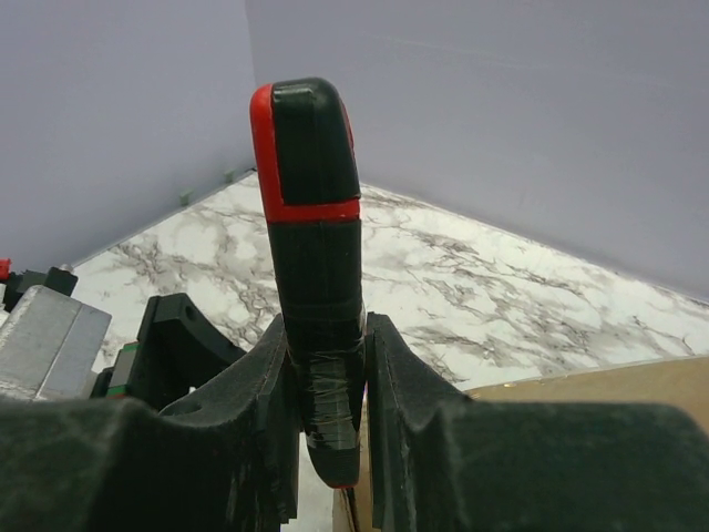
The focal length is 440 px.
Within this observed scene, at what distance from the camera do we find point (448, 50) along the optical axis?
1.907ft

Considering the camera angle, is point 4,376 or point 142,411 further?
point 4,376

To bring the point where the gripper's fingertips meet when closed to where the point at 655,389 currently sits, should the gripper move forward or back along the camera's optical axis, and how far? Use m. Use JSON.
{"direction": "forward", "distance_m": 0.075}

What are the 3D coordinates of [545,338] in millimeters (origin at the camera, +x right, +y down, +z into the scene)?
(215, 79, 494)

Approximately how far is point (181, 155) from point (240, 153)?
136mm

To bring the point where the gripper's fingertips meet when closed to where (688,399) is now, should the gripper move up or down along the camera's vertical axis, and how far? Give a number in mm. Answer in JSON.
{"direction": "down", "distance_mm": 50}

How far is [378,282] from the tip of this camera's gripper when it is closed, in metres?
0.420

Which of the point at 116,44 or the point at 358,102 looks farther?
the point at 358,102

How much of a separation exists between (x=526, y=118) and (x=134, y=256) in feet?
1.859

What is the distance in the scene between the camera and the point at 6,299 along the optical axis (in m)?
0.119

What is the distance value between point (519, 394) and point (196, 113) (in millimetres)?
701

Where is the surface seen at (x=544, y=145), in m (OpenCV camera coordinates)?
(0.248, -0.164, 0.574)

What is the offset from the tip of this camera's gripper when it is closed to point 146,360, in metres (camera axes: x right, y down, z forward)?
(-0.085, 0.020, 0.037)

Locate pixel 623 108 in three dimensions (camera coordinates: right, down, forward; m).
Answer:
(0.309, -0.188, 0.500)

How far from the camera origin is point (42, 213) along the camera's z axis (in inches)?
22.95

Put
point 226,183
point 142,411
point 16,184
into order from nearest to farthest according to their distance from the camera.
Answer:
point 142,411, point 16,184, point 226,183

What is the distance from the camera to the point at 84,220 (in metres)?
0.632

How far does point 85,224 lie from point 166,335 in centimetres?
54.4

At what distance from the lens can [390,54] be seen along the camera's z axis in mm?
633

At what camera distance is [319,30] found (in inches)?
26.72

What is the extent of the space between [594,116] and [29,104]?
692 millimetres

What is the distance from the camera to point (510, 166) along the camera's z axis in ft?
2.022

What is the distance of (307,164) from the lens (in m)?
0.069

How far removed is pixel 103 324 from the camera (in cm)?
13.5

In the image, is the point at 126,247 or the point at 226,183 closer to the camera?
the point at 126,247

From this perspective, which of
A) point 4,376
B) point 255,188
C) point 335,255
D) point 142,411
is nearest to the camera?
point 142,411

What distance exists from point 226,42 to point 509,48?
0.464 m
